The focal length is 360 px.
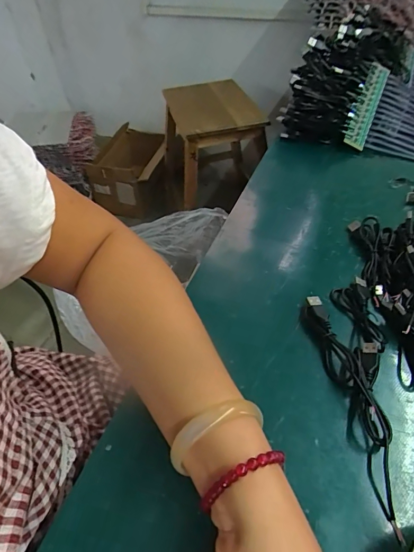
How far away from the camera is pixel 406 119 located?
1.860ft

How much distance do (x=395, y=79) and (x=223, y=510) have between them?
0.646 metres

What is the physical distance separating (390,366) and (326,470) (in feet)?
0.362

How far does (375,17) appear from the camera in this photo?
1.890ft

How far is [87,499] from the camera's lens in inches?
9.73

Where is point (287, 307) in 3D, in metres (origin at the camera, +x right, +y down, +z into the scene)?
(0.079, 0.031, 0.354)

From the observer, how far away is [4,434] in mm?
237

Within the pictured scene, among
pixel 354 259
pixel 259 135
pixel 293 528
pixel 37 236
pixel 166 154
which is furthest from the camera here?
pixel 166 154

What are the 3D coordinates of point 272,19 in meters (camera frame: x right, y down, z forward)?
(0.194, -0.760, 1.068)

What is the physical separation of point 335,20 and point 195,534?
3.427 ft

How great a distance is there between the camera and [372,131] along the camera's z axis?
1.779ft

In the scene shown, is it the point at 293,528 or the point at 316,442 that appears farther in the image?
the point at 316,442

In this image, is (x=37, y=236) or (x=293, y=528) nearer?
(x=293, y=528)

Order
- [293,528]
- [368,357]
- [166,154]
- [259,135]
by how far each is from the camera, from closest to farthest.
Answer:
[293,528] < [368,357] < [259,135] < [166,154]

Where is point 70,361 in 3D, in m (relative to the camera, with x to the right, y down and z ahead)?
(-0.171, 0.107, 0.451)

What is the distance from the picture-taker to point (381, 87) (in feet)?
1.812

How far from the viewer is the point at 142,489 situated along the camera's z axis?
0.250 metres

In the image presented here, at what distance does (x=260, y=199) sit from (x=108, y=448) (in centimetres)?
34.2

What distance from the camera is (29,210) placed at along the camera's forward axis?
228 millimetres

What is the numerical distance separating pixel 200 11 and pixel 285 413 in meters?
1.264

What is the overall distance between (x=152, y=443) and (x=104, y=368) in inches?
7.41

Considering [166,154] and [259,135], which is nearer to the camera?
[259,135]

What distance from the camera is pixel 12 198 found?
0.217m
